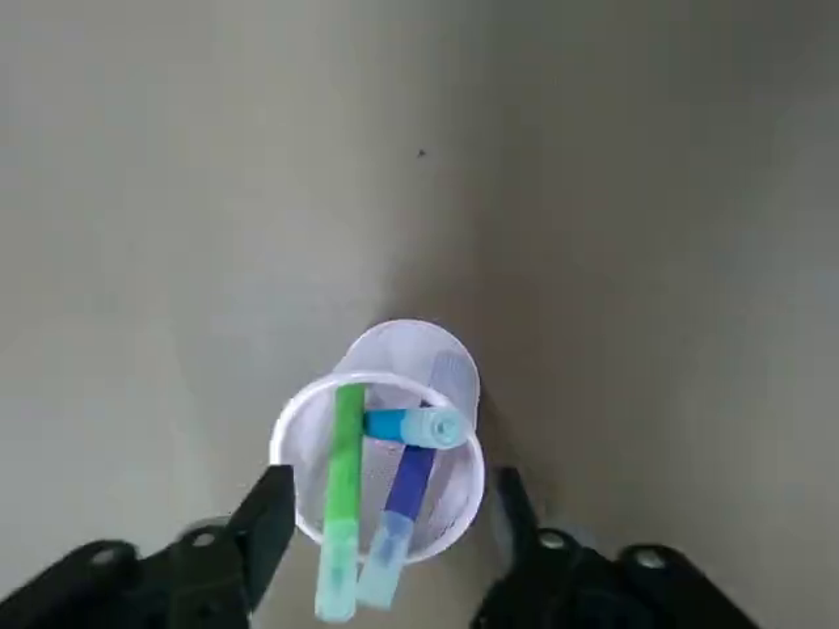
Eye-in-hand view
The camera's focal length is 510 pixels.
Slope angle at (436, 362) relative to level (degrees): 87
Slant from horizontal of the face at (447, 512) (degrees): 76
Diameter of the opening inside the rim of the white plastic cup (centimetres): 8.1
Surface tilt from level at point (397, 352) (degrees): 86
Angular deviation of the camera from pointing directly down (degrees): 16
